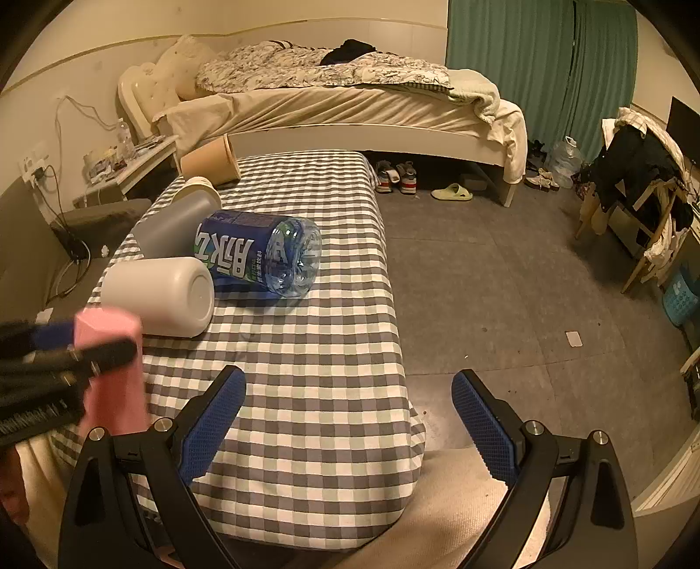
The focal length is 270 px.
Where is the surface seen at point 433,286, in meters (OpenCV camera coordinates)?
(0.304, -0.026, 0.949)

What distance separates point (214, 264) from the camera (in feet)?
0.730

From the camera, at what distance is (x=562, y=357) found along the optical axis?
0.730 meters

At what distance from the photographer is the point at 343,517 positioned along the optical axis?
0.130 metres

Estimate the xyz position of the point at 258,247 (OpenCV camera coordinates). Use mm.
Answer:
(-72, -37, 203)

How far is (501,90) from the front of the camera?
6.158ft

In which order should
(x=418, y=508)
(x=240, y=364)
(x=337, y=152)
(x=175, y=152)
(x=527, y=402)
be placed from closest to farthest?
(x=418, y=508) → (x=240, y=364) → (x=337, y=152) → (x=527, y=402) → (x=175, y=152)

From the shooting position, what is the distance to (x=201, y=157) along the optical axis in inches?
13.56

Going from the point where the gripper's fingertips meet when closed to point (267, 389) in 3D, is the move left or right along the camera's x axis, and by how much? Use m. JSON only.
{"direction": "left", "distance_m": 0.064}

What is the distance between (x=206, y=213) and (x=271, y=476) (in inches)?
10.36

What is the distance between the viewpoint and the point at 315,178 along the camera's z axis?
15.88 inches

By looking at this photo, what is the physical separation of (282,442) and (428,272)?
0.919 meters

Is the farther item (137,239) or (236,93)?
(236,93)

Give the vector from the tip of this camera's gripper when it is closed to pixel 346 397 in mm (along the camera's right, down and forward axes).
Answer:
(-3, 39, 59)

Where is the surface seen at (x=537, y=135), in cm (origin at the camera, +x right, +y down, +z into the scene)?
(218.2, -184.0, 216.9)

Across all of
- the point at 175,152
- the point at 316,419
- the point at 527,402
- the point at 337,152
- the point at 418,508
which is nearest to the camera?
the point at 418,508

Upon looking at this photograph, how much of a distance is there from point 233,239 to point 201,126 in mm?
1304

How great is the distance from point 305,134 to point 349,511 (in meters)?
1.319

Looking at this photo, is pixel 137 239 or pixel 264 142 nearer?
pixel 137 239

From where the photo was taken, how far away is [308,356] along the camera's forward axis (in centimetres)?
20.9

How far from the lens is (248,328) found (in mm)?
226

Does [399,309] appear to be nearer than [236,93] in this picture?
Yes

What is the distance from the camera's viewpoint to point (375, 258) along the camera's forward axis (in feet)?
0.920

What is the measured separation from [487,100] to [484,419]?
53.58 inches

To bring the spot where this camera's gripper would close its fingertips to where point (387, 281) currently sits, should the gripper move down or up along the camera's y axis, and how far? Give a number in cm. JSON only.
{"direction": "up", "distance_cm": 4.9}

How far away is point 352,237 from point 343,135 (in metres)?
1.041

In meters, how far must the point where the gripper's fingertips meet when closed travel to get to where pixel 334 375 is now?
0.076
